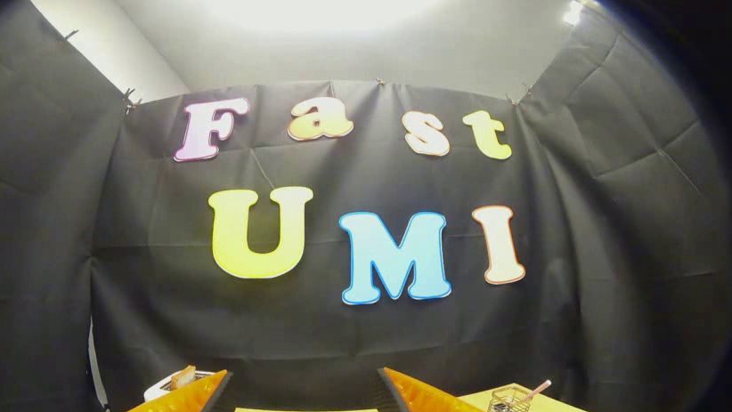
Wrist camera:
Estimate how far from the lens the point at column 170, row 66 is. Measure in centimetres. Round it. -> 161 cm
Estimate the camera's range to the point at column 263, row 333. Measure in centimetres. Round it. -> 67 cm
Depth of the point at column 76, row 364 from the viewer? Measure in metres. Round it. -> 0.39 m
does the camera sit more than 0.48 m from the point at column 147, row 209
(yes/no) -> yes
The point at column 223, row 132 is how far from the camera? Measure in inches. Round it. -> 36 in
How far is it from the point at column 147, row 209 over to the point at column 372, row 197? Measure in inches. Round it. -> 28 in
